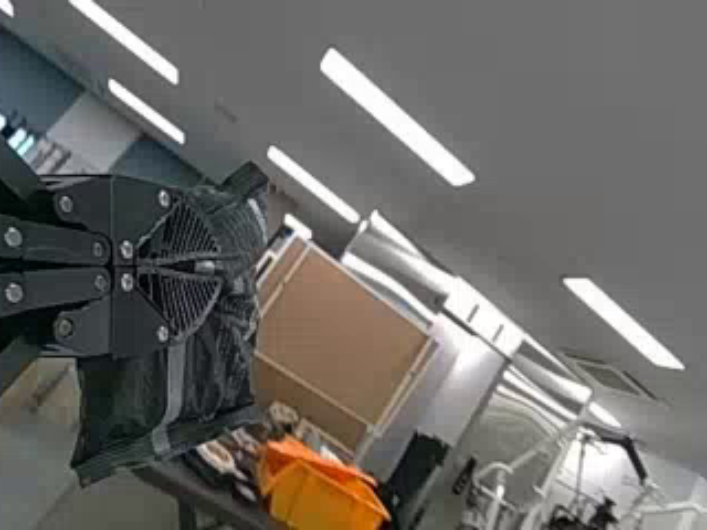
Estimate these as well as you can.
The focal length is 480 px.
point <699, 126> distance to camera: 77 inches.
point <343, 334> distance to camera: 143 inches.
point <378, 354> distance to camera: 146 inches.
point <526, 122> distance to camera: 100 inches.
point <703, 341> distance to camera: 128 inches.
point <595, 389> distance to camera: 206 inches.
